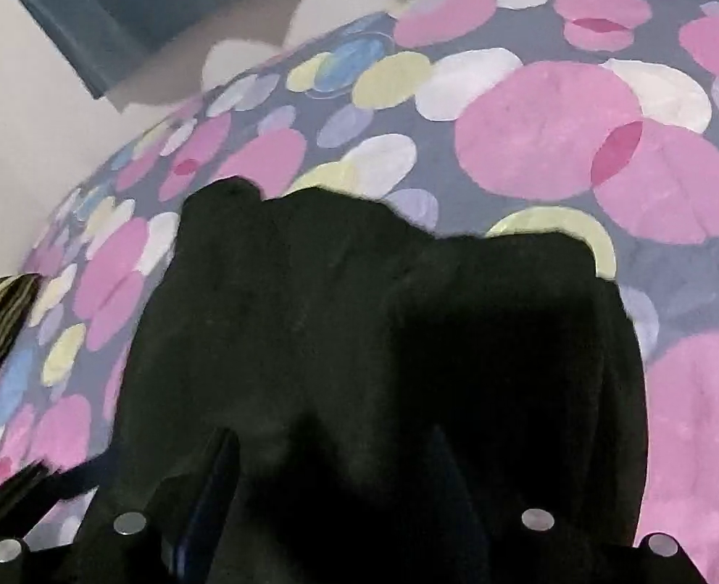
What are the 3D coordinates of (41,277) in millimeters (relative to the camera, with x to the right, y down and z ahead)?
(-633, -42, 726)

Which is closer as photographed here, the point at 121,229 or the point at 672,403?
the point at 672,403

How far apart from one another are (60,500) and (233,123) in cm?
53.6

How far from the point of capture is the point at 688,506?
5.44 inches

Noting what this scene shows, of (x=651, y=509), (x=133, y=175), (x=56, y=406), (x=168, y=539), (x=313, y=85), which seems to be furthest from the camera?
(x=133, y=175)

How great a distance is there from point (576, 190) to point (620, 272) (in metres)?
0.072

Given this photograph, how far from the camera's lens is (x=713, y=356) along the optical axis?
0.168 metres

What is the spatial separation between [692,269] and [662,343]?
0.051 metres

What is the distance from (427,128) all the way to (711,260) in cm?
26.6

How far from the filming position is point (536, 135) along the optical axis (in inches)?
12.26

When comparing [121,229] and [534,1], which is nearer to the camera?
[534,1]

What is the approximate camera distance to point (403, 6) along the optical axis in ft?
1.763

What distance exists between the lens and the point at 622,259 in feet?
0.735

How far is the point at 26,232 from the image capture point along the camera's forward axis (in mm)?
1110

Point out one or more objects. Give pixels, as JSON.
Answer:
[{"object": "jacket", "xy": [401, 361]}]

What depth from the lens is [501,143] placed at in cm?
32.7

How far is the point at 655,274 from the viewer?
0.208m

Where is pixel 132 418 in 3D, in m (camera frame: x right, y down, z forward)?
(-0.118, 0.064, 0.203)
